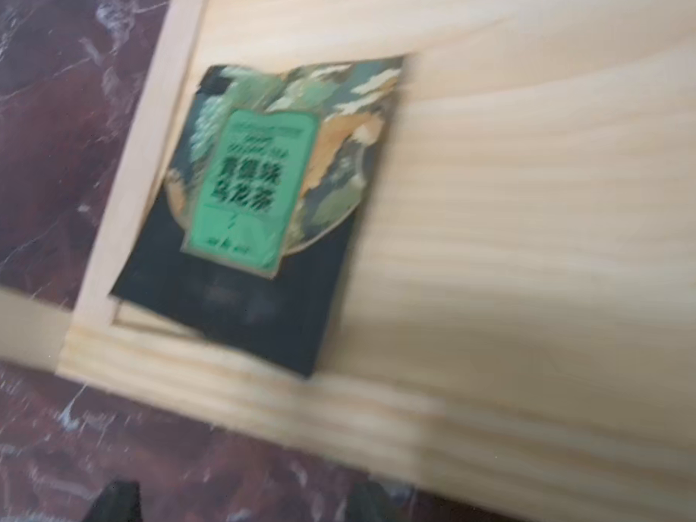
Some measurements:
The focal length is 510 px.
How much distance separates the camera from the green tea bag at pixel (262, 193)?
(1) 6.6 cm
(2) 10.2 cm
(3) 24.2 cm
(4) 15.7 cm
Answer:
(4) 15.7 cm
Give me the depth of the surface at (443, 501).
(1) 82.7 cm
(2) 46.1 cm
(3) 14.3 cm
(4) 25.7 cm
Answer:
(3) 14.3 cm
Distance between the green tea bag at pixel (262, 193) and the surface at (443, 501) please
(1) 9.2 cm
(2) 2.5 cm
(3) 4.8 cm
(4) 17.7 cm
Answer:
(1) 9.2 cm
Which has more distance from the camera: the surface at (534, 504) or the surface at (370, 155)?
(1) the surface at (370, 155)
(2) the surface at (534, 504)
Answer:
(1) the surface at (370, 155)
I'm trying to figure out how much farther back the surface at (1, 438) is than the surface at (599, 382). Any idea?
(1) 7.4 cm
(2) 4.0 cm
Answer:
(1) 7.4 cm
distance camera the surface at (291, 13)
(1) 28.0 cm
(2) 18.5 cm
Answer:
(2) 18.5 cm
What depth does the camera see the surface at (666, 198) at?
(1) 12.9 cm
(2) 5.9 cm
(3) 2.7 cm
Answer:
(1) 12.9 cm
